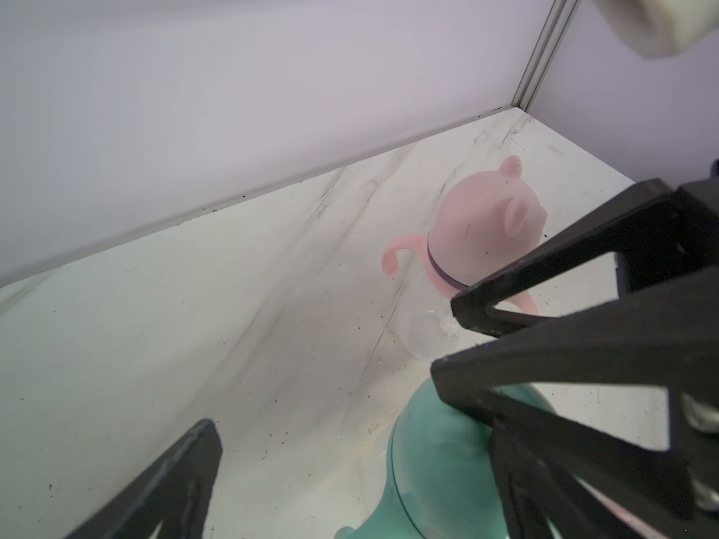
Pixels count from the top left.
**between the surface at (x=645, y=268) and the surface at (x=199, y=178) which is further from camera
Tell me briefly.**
Probably the surface at (x=199, y=178).

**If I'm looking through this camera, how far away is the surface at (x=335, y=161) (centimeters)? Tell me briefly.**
Somewhere near 50.5 centimetres.

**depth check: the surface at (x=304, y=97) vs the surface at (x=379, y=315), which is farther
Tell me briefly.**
Looks like the surface at (x=304, y=97).

